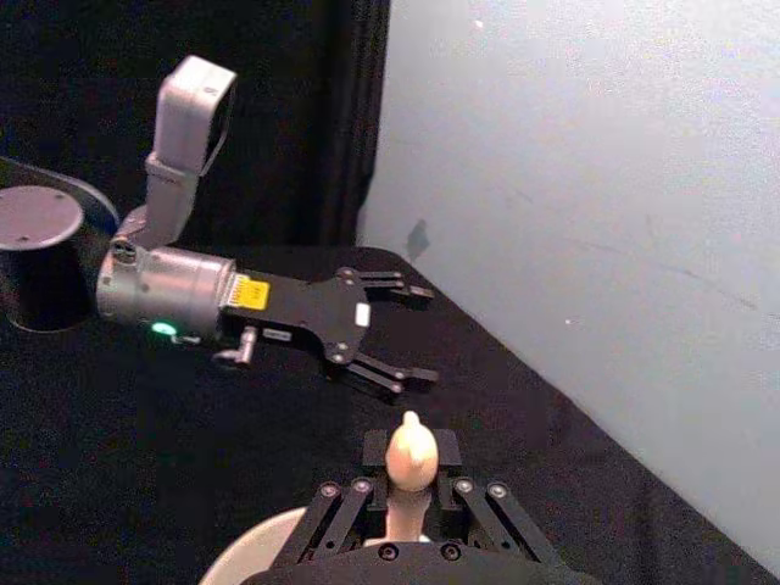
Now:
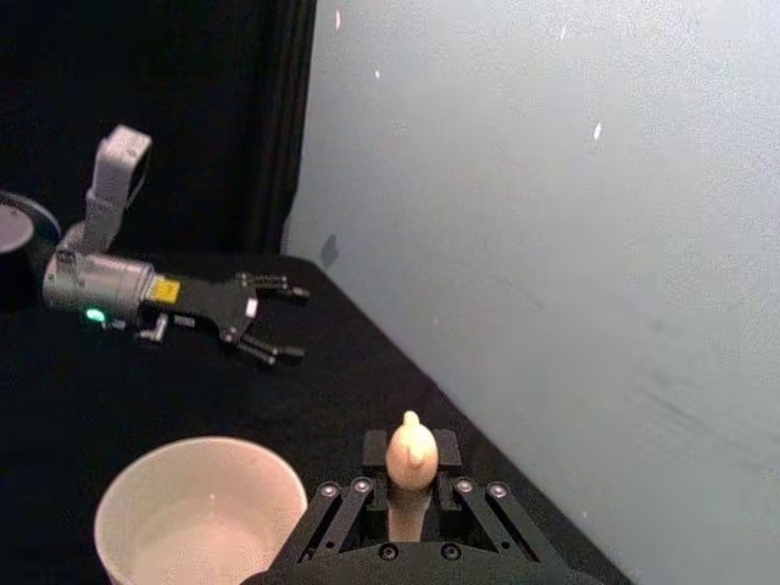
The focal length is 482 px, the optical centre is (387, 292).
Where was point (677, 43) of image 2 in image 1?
out of view
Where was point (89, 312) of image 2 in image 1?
[156, 326]
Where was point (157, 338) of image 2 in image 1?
[245, 359]
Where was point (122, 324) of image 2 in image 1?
[197, 340]
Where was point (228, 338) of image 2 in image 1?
[337, 358]
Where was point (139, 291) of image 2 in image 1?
[218, 296]
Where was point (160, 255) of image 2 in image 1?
[233, 250]
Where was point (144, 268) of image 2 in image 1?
[224, 265]
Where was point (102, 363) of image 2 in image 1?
[174, 382]
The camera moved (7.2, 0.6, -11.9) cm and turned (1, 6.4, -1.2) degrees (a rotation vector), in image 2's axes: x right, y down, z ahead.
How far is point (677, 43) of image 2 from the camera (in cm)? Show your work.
Same point in image 1: out of view, so can't triangulate
Depth ≈ 39.4 cm
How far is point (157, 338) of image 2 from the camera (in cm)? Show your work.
Same point in image 1: (245, 359)
Lens distortion: small
Without the rotation = (245, 359) rotated by (-1, -6.4, 1.2) degrees = (182, 367)
Disparity in y = 367 − 338 = 29 px
Pixels from centre = 367 − 292 = 75 px
Depth = (focal length × move down − pixels from centre × move ahead) / disparity = (482 × 0.6 − 75 × (-11.9)) / 29 = (289.2 − (-892.5)) / 29 = 1181.7 / 29 = 40.7 cm
